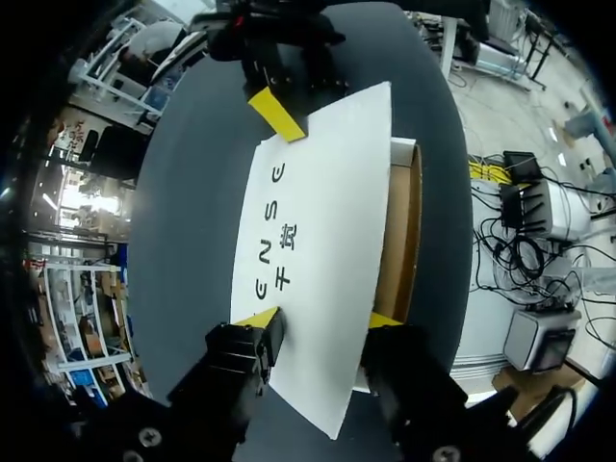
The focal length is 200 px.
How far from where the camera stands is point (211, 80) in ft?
1.049

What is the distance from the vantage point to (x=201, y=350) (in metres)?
0.245

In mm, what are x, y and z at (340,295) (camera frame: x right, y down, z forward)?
(11, 27, 93)

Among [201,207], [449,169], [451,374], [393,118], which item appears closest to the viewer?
[449,169]

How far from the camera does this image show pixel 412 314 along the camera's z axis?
0.519 ft

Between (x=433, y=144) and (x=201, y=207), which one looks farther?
(x=201, y=207)

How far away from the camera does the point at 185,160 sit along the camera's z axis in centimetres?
29.7

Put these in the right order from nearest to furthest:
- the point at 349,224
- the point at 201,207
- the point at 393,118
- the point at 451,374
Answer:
the point at 349,224 < the point at 393,118 < the point at 201,207 < the point at 451,374

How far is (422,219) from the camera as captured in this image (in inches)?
6.42

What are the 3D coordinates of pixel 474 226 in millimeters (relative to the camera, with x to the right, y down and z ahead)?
(671, -49, 670)

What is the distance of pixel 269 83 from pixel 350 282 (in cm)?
11.3

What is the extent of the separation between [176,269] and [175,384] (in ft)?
0.961

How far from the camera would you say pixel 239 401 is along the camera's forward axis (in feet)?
0.148

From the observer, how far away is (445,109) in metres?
0.158

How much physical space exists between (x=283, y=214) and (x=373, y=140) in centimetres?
7.3

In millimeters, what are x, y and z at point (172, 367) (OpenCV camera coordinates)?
(-305, 273, 281)

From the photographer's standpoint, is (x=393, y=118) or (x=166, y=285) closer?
(x=393, y=118)

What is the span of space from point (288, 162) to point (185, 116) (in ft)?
1.343

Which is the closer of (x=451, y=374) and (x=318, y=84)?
(x=318, y=84)

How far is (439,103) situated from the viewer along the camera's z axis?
16.0cm

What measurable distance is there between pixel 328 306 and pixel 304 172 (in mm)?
79

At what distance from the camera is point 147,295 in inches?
12.55

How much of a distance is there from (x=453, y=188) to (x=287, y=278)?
165 mm
